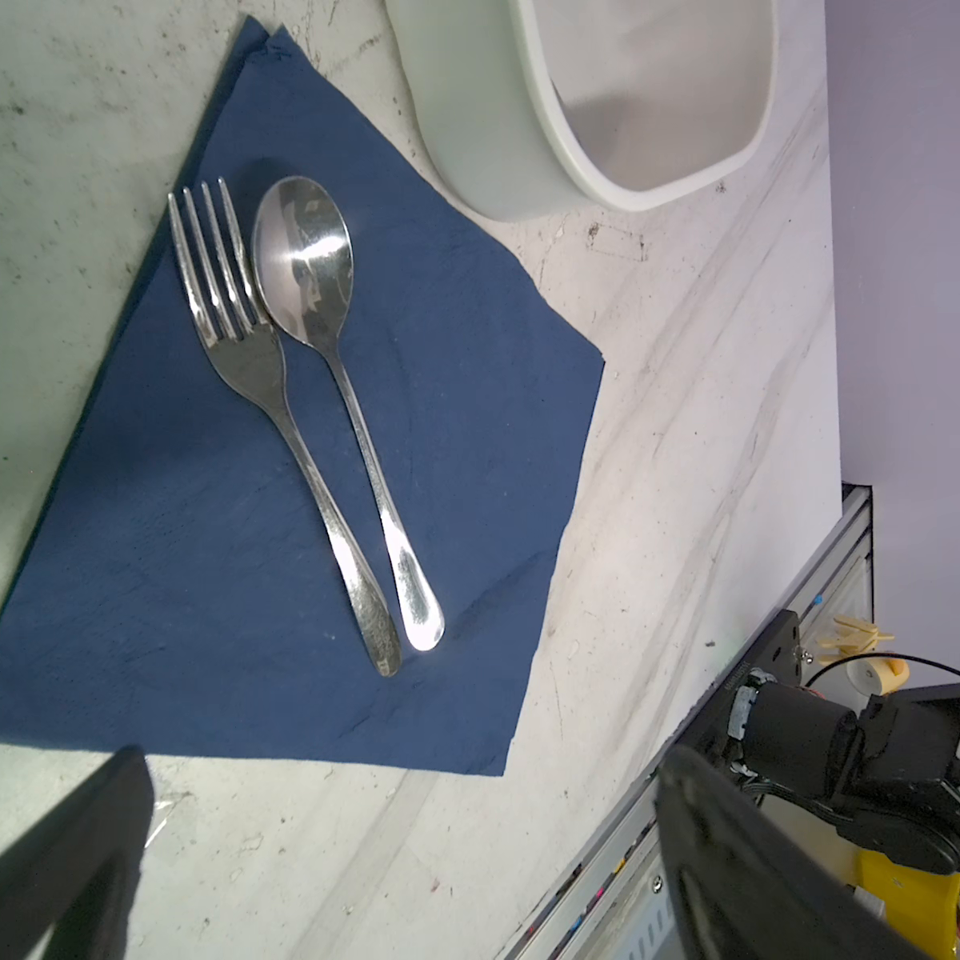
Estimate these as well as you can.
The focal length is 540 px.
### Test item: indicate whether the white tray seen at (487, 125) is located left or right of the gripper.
Right, I think.

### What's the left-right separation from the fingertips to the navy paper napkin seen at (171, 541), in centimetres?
It's 6.9 centimetres to the left.

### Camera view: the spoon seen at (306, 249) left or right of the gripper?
I'm going with left.

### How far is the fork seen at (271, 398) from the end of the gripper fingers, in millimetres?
Around 116 millimetres, I'd say.

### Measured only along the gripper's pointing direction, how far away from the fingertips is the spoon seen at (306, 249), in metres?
0.121 metres or so.

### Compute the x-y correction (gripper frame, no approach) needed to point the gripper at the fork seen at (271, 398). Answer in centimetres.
Move 4.2 centimetres to the left and 3.0 centimetres up.

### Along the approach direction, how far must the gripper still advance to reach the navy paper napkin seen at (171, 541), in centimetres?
About 7.4 centimetres, forward only.

